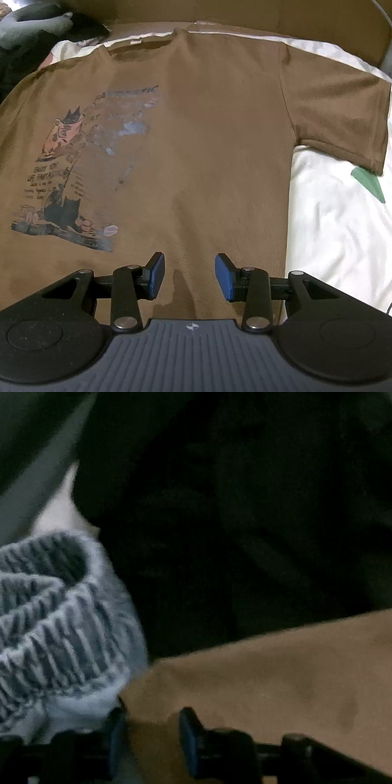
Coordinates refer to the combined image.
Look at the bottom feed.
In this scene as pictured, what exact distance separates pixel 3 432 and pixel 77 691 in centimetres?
13.3

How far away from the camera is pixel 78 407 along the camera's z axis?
0.517 ft

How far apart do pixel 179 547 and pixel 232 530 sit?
28mm

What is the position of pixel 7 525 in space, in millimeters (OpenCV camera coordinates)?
(-98, -36, 157)

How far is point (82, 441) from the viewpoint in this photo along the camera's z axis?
151mm

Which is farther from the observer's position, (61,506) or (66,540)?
(61,506)

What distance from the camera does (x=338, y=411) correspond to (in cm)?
14.1

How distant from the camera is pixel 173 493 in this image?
0.514 ft

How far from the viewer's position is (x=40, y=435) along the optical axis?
153mm

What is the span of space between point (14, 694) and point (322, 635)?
0.455 ft

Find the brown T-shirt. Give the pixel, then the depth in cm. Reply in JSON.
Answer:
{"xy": [332, 679], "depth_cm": 16.5}

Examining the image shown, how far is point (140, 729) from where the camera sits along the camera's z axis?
0.132m

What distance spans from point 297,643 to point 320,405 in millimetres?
122

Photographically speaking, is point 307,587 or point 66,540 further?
point 307,587

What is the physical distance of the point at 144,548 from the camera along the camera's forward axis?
16.0 centimetres

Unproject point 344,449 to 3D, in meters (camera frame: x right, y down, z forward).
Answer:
(0.070, -0.066, 0.135)

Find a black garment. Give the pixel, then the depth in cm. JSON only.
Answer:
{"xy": [243, 500], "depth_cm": 15.1}

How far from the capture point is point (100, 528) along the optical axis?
159 mm
